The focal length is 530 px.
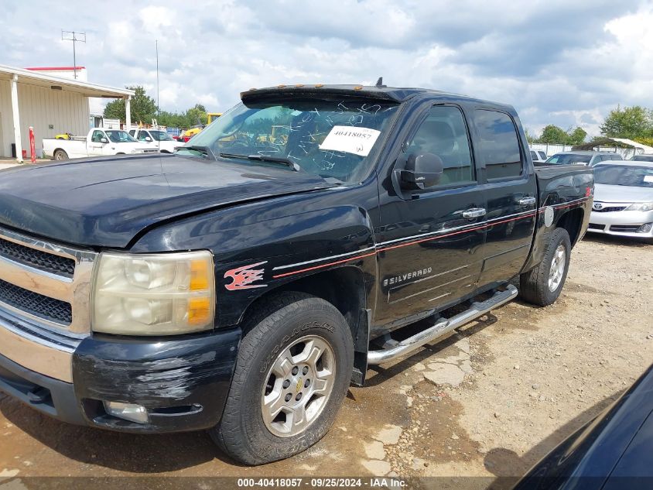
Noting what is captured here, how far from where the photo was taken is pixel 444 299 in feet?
12.3

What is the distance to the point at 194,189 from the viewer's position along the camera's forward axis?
2488 millimetres

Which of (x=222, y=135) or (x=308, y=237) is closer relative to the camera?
(x=308, y=237)

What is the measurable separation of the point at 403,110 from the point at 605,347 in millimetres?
2945

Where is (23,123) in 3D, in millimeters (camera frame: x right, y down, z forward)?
(-15595, -6255, 27129)

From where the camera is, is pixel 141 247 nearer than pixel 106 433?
Yes

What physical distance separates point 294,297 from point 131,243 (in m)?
0.82

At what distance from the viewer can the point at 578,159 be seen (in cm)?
1558

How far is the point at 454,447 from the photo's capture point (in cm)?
299

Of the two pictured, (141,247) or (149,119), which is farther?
(149,119)

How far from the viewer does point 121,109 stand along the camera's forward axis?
6692cm

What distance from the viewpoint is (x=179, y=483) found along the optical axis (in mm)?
2486

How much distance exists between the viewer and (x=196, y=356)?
7.00ft

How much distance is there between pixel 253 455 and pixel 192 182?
1366 millimetres

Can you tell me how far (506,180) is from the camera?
4177mm

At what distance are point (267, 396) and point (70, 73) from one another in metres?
40.0

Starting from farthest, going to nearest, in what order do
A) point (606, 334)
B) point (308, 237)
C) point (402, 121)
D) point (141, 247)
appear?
point (606, 334), point (402, 121), point (308, 237), point (141, 247)

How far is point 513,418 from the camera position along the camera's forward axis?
3370 millimetres

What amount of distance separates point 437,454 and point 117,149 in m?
19.6

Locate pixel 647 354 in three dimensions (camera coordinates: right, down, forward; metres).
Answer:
(2.74, 0.94, 4.49)

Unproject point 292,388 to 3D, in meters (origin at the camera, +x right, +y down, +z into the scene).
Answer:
(-0.17, 0.72, 2.64)

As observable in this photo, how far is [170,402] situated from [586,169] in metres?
5.23

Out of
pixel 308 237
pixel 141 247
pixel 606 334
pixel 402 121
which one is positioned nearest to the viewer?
pixel 141 247
